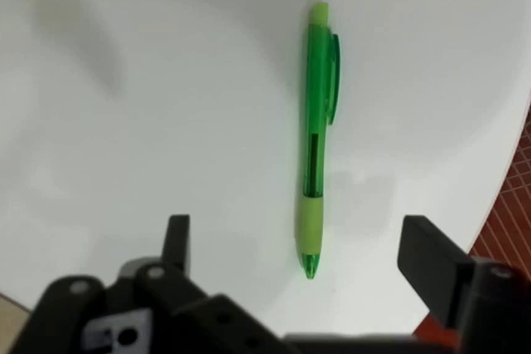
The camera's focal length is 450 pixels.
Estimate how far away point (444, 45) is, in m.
0.21
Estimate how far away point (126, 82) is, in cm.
21.1
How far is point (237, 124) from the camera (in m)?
0.22
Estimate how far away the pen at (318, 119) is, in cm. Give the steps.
True span ≈ 14.0 cm
Opposite edges: (311, 278), (324, 2)
Apparent span = √((324 - 311)² + (278 - 2)²) = 276 px
Depth = focal length × true span / apparent span = 450 × 14.0 / 276 = 22.8 cm
